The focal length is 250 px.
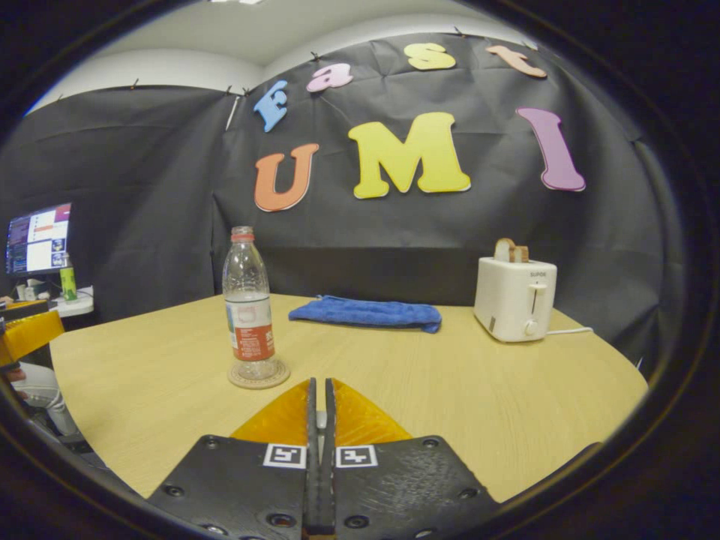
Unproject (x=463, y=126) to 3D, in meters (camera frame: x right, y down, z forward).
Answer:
(0.333, -0.488, 0.554)

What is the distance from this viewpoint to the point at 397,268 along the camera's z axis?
688 mm

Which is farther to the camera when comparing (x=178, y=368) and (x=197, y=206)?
(x=197, y=206)

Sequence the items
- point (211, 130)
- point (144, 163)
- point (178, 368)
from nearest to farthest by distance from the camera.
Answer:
point (178, 368) → point (144, 163) → point (211, 130)

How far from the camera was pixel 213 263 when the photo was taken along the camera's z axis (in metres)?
1.028

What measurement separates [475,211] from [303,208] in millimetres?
565

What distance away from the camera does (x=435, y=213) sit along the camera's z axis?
63.4 cm

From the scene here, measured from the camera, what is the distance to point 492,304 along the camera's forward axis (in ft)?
1.451

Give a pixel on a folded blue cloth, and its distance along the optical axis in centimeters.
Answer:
[367, 310], 57.7 centimeters

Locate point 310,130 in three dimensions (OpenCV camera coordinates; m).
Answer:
(-0.173, -0.637, 0.802)

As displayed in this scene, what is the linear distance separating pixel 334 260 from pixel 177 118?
130.8 centimetres

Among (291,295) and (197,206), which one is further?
(197,206)

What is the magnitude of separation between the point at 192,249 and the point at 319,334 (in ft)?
2.913

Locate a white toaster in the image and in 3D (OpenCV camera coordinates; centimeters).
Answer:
(516, 300), at (28.7, 5.8, 36.6)

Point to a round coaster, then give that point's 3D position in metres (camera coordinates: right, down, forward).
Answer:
[259, 376], at (-0.132, 0.164, 0.275)

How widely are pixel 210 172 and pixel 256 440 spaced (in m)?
1.358

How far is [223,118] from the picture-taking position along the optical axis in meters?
1.002

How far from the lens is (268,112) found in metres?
0.909

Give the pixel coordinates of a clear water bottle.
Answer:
[248,300]

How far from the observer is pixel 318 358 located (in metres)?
0.361

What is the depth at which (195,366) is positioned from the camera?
0.936ft
